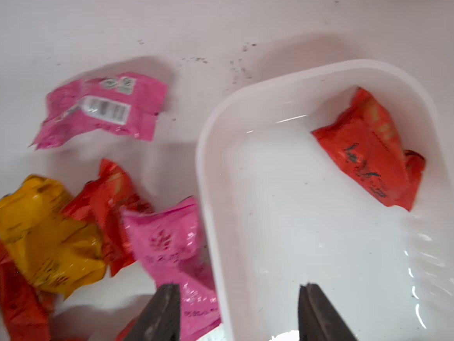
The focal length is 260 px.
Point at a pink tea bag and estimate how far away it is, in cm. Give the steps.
Pixel: (117, 104)
Opposite edges: (48, 113), (162, 105)
Span in the image = sqrt((162 - 48)^2 + (113 - 105)^2) = 114 px
Real span: about 10.1 cm
Depth = focal length * real span / span in the image = 260 * 10.1 / 114 = 23.0 cm
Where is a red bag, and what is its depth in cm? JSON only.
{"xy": [361, 142], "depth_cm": 20.3}
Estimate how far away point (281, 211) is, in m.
0.24
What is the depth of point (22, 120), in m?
0.27
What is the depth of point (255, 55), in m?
0.26
